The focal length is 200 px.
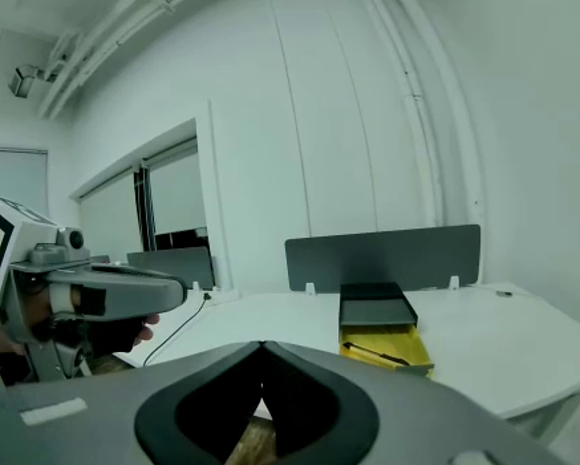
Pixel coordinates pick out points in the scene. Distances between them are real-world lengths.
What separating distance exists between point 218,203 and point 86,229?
84.70 inches

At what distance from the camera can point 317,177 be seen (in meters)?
0.930

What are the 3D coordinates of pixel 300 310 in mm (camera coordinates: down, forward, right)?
(290, 723, 44)

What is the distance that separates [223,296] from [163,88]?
4.952 feet

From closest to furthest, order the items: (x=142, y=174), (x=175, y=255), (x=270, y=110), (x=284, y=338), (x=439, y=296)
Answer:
(x=284, y=338)
(x=439, y=296)
(x=270, y=110)
(x=175, y=255)
(x=142, y=174)

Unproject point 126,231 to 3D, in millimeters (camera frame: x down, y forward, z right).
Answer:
(-25, 1484, -1487)

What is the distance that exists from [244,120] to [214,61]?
53.0 cm

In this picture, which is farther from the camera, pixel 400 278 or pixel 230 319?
pixel 400 278

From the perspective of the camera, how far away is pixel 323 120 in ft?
2.944

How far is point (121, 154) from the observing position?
1.256 meters

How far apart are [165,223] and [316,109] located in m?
1.331

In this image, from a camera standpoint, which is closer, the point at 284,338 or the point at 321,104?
the point at 284,338

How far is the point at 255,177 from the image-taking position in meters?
1.002

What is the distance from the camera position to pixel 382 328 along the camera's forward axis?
0.530m

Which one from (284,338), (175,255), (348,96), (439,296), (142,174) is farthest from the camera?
(142,174)

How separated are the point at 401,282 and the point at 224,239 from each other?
88.1cm

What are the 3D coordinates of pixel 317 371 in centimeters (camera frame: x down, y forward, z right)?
(5.8, 7.4, 1.3)

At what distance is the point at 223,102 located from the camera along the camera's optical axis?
101.2cm

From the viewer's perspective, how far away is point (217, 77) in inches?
39.72

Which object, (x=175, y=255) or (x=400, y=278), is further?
(x=175, y=255)

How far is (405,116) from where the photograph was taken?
80.4cm

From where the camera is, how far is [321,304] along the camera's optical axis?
75.3 centimetres

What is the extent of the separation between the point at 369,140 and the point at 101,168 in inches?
84.84
